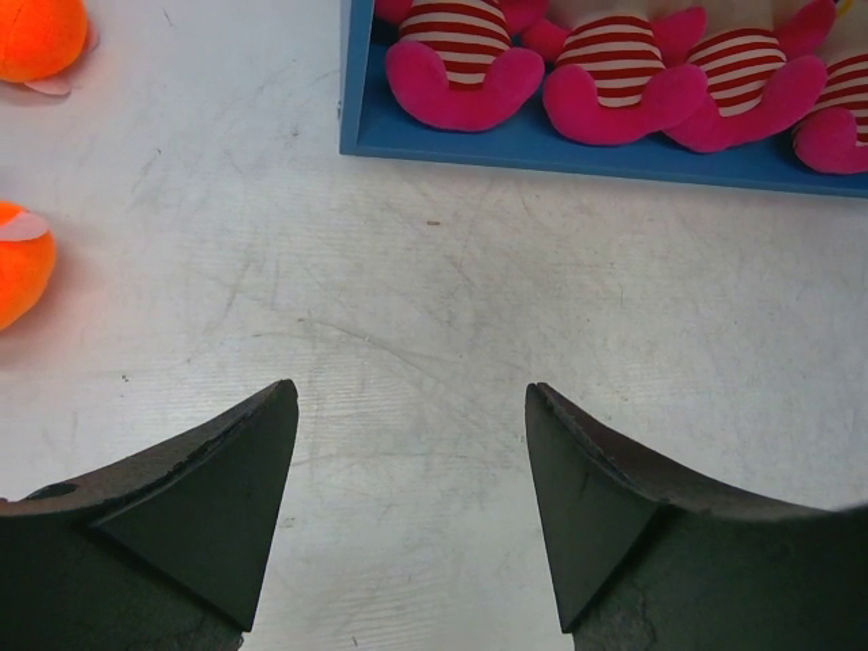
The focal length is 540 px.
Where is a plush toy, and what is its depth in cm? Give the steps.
Pixel: (459, 77)
Opposite edges: (385, 65), (543, 65)
Size in the image = 543 - 385 = 158 px
True size ≈ 10.5 cm
Distance from the camera = focal length × true size / size in the image = 540 × 10.5 / 158 = 35.9 cm
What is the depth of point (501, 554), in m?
0.349
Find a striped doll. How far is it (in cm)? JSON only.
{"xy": [833, 134], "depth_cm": 42.1}
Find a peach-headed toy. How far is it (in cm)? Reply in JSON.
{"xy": [29, 254], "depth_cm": 30.2}
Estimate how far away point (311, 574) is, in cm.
32.3
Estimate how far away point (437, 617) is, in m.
0.331
